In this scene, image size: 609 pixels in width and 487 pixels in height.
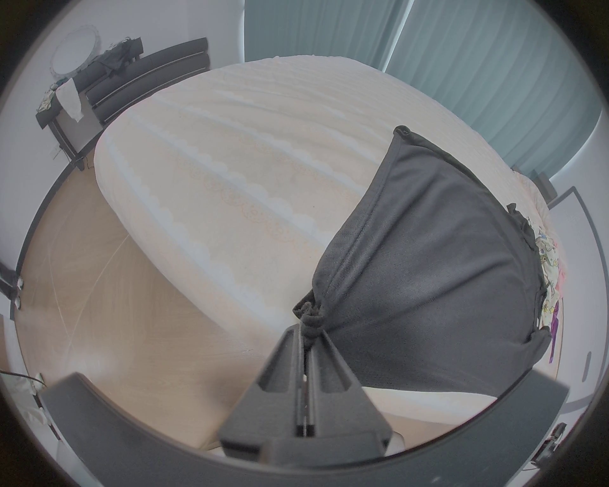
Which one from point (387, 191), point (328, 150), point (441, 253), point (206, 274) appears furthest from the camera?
point (328, 150)

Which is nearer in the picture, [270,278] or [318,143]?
[270,278]

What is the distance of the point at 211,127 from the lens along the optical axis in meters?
0.19

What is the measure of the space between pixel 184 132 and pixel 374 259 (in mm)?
299

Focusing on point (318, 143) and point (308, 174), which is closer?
point (308, 174)

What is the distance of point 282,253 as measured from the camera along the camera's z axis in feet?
0.43

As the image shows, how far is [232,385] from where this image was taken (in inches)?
15.15

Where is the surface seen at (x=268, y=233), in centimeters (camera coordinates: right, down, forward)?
(-3.0, -0.8, 13.8)

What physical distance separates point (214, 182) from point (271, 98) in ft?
0.77

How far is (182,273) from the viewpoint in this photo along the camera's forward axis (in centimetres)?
12.2

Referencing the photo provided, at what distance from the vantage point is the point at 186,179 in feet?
0.48

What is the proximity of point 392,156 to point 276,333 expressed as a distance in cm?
26.7

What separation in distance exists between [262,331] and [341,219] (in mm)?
118

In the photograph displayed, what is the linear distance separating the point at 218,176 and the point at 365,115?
0.31 m

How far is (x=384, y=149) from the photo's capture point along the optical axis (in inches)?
8.82

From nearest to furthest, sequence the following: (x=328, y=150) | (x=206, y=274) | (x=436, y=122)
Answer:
(x=206, y=274), (x=328, y=150), (x=436, y=122)

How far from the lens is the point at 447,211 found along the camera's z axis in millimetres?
182

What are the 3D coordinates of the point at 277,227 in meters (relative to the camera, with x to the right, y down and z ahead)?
(-0.023, -0.013, 0.140)

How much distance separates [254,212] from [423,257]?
0.17 m

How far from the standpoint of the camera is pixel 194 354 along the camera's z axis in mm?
400

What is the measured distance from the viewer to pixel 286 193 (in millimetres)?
157

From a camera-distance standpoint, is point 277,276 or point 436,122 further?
point 436,122

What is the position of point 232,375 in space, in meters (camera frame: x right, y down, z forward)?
(-0.218, 0.407, 0.398)
